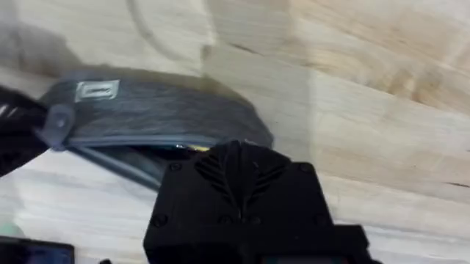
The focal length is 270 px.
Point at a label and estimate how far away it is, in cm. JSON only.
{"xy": [93, 91], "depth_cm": 24.9}
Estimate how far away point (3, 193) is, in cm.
36.6
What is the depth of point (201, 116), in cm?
23.8
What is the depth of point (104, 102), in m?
0.24
